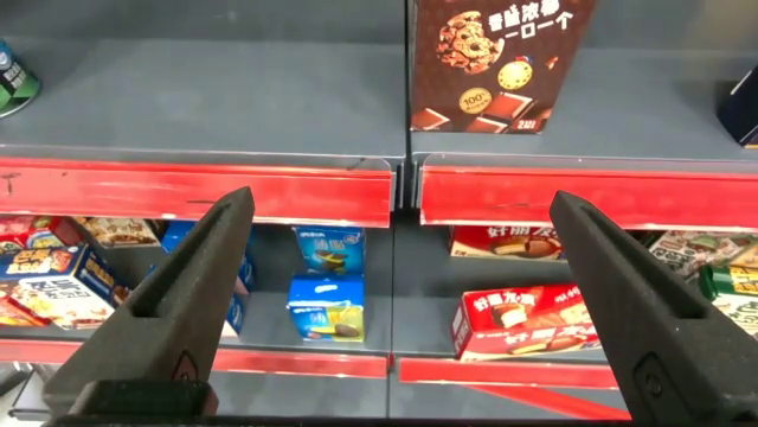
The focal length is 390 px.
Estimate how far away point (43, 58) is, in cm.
33.5
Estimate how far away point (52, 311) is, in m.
0.56
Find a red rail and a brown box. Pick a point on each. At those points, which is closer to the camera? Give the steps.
Red rail: pixel (196, 190), depth ≈ 26.3 cm
Brown box: pixel (498, 59), depth ≈ 22.4 cm
Depths: 22.4 < 26.3
Answer: brown box
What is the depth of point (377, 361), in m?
0.62
